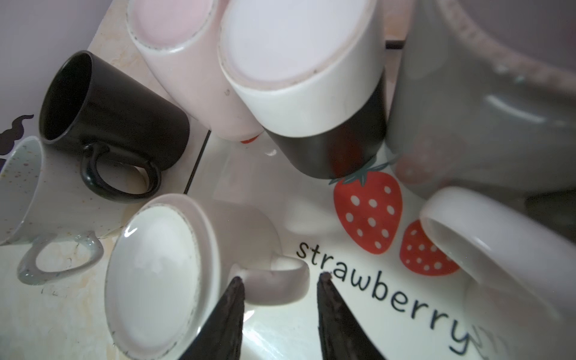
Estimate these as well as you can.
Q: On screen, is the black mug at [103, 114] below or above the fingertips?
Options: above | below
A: above
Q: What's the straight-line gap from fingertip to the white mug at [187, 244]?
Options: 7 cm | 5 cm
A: 5 cm
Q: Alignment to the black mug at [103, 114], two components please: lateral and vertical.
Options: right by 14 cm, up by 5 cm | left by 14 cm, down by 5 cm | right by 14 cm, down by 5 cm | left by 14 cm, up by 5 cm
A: left by 14 cm, up by 5 cm
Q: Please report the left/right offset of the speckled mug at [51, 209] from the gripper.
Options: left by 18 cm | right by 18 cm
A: left by 18 cm
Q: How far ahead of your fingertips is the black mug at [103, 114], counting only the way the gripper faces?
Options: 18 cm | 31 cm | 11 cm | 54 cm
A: 11 cm
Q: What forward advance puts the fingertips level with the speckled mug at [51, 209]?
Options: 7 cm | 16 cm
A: 7 cm
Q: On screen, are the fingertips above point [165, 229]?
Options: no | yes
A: no
